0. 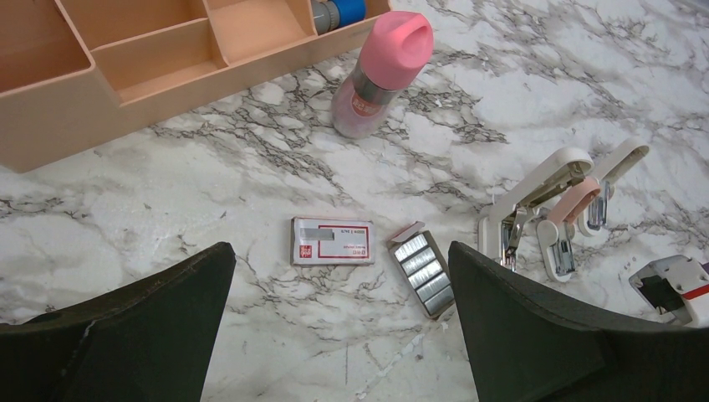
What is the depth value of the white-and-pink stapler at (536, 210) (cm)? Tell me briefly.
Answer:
Close to 32.5 centimetres.
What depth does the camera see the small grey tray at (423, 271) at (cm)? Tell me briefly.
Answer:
32.7 centimetres, roughly.
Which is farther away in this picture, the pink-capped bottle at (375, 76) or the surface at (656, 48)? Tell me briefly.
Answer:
The surface at (656, 48) is further away.
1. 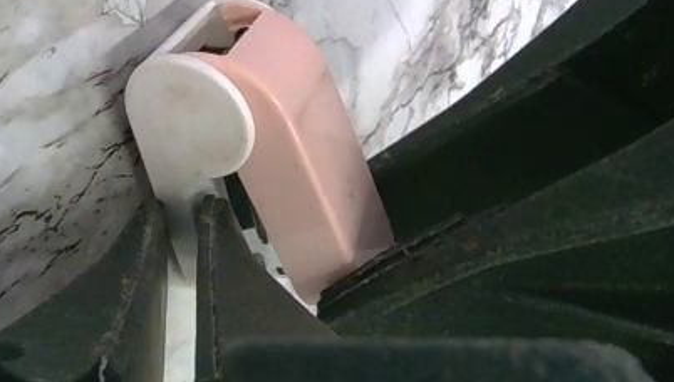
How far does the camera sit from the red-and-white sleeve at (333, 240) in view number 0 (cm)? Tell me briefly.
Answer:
The camera is 29.8 centimetres from the red-and-white sleeve at (333, 240) in view number 0.
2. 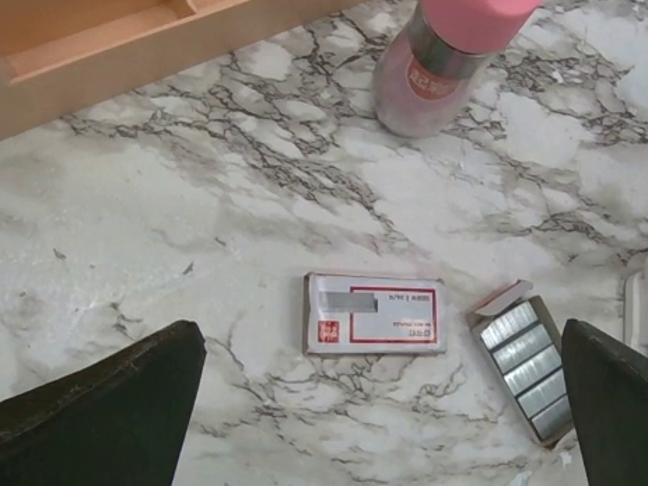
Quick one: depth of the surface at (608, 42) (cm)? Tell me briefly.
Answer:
I'd say 36.8 centimetres.
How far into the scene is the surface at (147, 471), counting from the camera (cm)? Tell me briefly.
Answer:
I'd estimate 12.0 centimetres.
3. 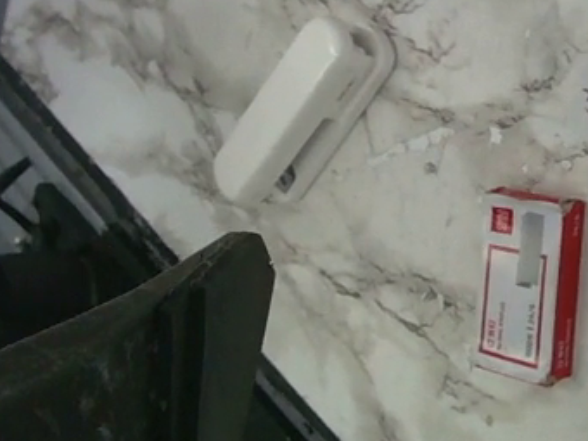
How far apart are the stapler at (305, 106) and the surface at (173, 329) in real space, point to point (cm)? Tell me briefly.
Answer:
approx 23.1 centimetres
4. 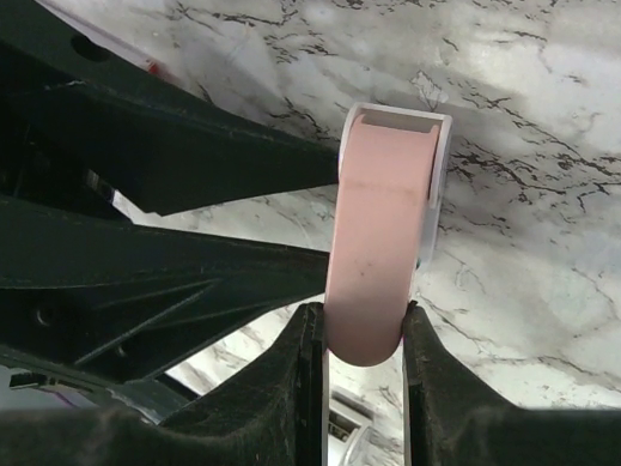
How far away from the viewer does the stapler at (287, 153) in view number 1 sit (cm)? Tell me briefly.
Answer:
Roughly 12.9 centimetres.
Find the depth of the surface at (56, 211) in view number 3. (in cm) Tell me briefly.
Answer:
It's 58.0 centimetres away.
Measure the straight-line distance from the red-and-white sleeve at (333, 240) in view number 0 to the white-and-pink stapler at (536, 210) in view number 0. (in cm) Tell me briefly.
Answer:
About 18.5 centimetres apart.
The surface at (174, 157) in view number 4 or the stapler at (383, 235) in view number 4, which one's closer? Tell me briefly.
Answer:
It looks like the stapler at (383, 235) in view number 4 is nearer.
